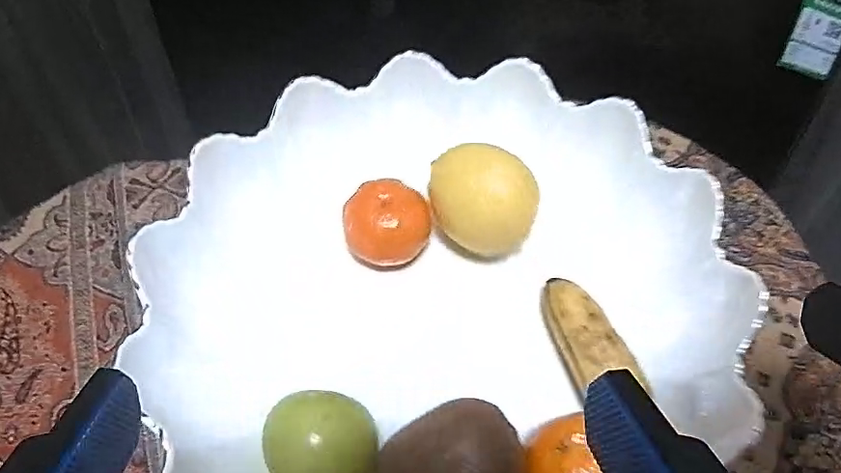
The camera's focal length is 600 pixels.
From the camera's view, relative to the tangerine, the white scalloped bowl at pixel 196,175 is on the left.
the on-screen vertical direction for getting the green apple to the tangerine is up
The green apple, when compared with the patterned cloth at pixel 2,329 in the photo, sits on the right.
